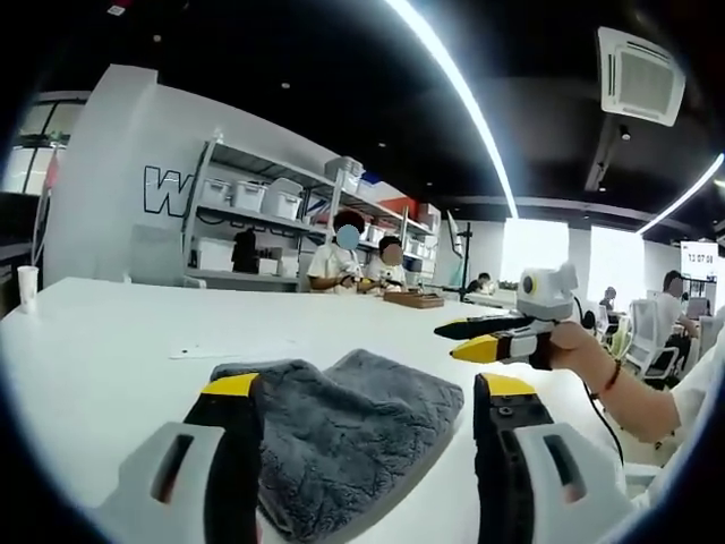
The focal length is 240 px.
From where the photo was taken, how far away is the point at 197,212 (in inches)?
77.67

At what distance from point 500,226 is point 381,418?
6.275m

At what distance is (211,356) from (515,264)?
6.054 metres

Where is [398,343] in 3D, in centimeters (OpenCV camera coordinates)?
(7.8, 18.0, 57.2)

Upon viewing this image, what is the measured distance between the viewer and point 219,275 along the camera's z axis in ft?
5.784

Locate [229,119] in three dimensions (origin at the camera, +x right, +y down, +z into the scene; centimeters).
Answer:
(-158.7, -174.9, 201.6)

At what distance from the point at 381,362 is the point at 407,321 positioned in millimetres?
581

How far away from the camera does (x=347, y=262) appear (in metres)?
1.759

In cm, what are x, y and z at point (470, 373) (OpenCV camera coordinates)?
(20.7, 20.3, 41.4)

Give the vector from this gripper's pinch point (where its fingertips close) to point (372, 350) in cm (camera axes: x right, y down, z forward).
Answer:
(1.4, 12.3, 37.9)

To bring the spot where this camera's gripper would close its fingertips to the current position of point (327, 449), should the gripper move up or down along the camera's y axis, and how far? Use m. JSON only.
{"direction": "down", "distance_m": 0.079}

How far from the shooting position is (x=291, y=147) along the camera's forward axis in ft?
9.041

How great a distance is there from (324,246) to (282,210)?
28.19 inches

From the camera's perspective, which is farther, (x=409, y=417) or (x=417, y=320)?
(x=417, y=320)

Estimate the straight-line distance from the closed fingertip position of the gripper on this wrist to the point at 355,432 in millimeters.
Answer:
86

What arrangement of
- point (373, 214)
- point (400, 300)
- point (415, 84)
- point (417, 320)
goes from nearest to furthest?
point (417, 320), point (400, 300), point (415, 84), point (373, 214)

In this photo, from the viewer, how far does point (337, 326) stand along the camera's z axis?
2.163 feet

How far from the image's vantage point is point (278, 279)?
7.223 ft

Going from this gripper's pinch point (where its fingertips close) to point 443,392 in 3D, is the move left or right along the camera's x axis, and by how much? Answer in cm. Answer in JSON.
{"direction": "right", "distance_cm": 8.8}

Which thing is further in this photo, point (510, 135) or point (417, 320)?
point (510, 135)

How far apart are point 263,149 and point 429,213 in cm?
370.7

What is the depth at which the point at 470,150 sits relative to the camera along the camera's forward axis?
3.009 meters

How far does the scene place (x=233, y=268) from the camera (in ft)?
7.060

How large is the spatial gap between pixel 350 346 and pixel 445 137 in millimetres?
3257

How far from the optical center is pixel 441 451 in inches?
7.41

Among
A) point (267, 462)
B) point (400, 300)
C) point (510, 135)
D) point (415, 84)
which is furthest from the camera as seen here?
point (510, 135)

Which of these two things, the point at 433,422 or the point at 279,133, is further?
the point at 279,133
